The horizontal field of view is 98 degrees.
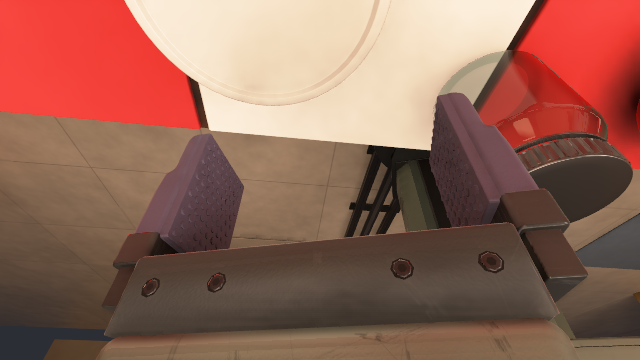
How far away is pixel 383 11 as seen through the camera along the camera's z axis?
120 millimetres

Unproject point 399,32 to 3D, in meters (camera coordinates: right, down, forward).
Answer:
(0.058, -0.108, 0.207)

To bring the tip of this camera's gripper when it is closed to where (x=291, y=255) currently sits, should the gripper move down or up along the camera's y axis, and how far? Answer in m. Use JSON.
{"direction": "down", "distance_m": 0.033}

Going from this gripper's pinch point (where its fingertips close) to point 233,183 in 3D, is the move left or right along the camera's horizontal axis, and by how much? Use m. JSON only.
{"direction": "left", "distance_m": 0.045}

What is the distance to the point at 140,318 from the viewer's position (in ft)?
0.214

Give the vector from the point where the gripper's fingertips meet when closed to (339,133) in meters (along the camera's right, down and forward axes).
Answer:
(0.017, -0.031, 0.147)

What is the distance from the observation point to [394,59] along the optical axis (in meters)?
0.222

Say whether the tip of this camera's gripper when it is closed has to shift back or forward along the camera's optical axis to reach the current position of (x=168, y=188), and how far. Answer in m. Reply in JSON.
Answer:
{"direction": "back", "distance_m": 0.027}

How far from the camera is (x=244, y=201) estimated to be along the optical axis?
161.8 centimetres

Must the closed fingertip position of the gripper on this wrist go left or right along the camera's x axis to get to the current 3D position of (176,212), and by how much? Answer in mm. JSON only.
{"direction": "left", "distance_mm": 51}

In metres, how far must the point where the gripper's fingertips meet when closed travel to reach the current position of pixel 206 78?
0.072

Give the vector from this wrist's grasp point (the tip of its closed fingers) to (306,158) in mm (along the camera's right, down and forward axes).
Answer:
(-67, -89, 1226)

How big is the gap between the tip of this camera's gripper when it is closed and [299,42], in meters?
0.051

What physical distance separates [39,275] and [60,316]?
136.9 cm

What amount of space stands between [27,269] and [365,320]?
3433 millimetres

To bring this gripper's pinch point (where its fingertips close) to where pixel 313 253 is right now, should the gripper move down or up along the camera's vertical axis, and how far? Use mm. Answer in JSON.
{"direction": "down", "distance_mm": 32}

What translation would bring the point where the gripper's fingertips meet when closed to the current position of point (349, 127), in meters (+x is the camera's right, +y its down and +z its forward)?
(0.026, -0.036, 0.141)

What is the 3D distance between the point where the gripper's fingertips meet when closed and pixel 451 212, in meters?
0.060

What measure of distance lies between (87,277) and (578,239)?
3.842 m

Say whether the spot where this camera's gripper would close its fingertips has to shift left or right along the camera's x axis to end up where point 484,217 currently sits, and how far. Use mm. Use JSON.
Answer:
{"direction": "right", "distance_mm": 44}
